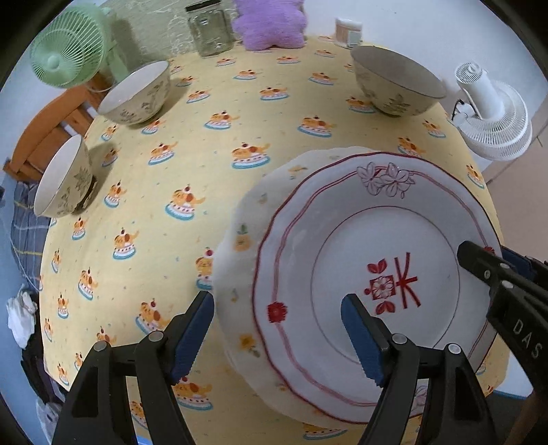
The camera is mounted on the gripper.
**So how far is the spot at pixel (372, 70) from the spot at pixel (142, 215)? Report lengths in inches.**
about 11.2 inches

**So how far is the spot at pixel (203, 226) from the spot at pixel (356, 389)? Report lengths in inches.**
about 6.9 inches

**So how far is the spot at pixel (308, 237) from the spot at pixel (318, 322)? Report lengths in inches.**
about 2.2 inches

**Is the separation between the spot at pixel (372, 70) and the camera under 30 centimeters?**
yep

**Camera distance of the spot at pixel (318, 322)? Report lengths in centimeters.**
about 12.7 centimeters

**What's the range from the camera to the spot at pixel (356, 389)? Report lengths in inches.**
about 3.9 inches

